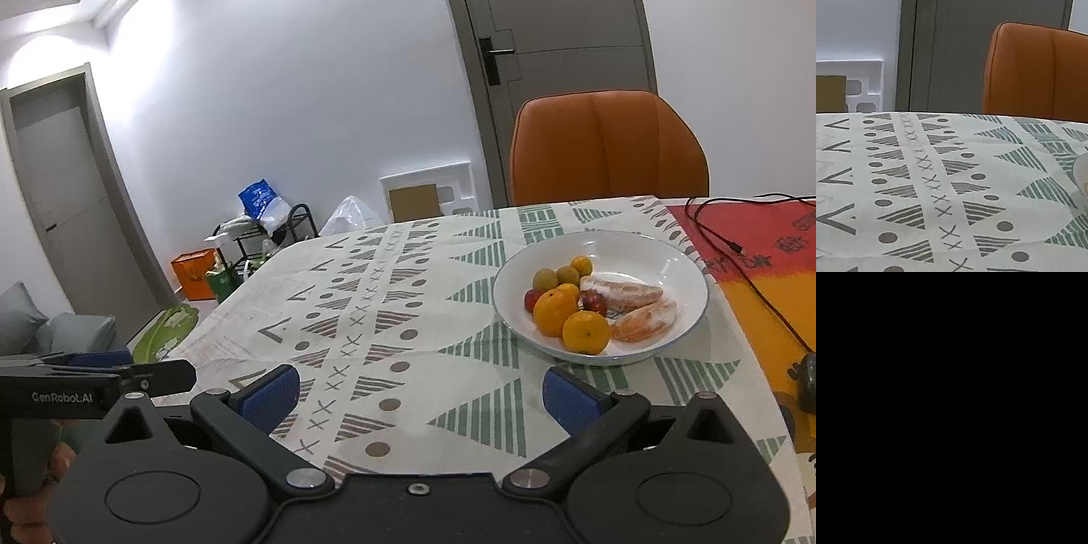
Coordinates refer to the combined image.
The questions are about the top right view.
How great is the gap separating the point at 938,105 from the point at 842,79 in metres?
0.52

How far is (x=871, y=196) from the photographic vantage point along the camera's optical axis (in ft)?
1.25

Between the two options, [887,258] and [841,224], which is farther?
[841,224]

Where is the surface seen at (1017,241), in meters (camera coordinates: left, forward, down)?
(-0.068, 0.354, 0.106)

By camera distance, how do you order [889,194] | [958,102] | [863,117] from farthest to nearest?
[958,102]
[863,117]
[889,194]

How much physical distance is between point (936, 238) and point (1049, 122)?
0.41 meters

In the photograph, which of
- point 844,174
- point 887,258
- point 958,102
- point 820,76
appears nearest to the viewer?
point 887,258

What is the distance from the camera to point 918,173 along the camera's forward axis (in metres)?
0.45

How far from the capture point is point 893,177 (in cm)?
43.0

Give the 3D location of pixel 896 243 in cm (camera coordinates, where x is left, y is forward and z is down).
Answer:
(5.3, 33.0, 10.2)

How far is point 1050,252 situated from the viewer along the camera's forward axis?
13.41 inches

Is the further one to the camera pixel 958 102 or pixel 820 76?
pixel 958 102

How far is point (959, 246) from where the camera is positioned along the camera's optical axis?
1.102 ft

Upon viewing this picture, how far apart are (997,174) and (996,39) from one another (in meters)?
0.49

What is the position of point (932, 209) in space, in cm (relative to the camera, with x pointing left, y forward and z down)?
(2.0, 37.4, 7.8)

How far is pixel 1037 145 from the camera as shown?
561mm

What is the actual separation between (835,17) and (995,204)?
1522 mm

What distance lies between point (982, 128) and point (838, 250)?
0.36 metres

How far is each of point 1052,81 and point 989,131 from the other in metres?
0.43

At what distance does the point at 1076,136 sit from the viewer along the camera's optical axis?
632 millimetres

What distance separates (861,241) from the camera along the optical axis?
1.068 ft

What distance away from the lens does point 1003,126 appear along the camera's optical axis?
0.62 meters

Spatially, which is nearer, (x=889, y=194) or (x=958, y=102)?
(x=889, y=194)
